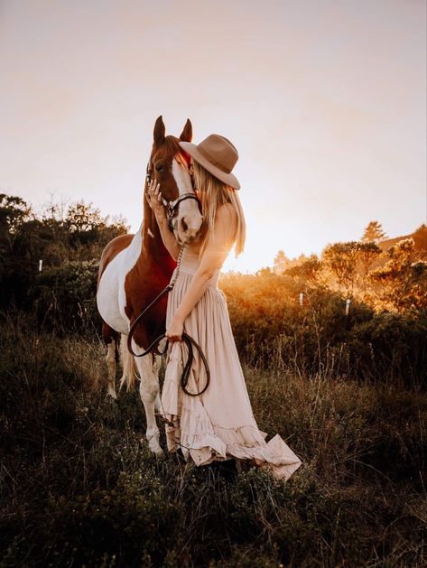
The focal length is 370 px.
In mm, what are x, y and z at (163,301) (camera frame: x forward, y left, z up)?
(3107, 418, -145)

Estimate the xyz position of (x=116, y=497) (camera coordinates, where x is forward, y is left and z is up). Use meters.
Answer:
(2.06, 0.54, -1.19)

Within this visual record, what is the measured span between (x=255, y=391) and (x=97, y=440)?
1.63 meters

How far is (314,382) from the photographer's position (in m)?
4.13

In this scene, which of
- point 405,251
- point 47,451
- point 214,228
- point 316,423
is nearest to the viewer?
point 214,228

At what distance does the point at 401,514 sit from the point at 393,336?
10.6 ft

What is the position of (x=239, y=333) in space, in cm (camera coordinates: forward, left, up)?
(602, -43, -81)

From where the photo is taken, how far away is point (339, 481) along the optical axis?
106 inches

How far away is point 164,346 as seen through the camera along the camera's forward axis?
11.8ft

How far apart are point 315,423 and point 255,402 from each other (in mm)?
634

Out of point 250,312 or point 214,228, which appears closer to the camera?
point 214,228

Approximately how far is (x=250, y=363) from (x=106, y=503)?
3.56m

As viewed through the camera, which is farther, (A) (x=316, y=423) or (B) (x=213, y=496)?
(A) (x=316, y=423)

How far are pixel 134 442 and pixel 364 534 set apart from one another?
1.65 meters

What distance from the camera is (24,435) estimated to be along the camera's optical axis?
2842 millimetres

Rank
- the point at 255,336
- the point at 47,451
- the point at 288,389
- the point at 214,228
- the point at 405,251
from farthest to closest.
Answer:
the point at 405,251, the point at 255,336, the point at 288,389, the point at 47,451, the point at 214,228

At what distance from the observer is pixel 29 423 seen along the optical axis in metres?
2.97

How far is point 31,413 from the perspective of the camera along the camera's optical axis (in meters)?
3.04

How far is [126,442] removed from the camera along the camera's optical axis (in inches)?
109

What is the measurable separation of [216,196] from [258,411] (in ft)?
7.35

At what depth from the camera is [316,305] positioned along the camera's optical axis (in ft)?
20.5

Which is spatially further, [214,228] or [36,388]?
[36,388]

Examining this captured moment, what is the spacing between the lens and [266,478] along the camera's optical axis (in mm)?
2209
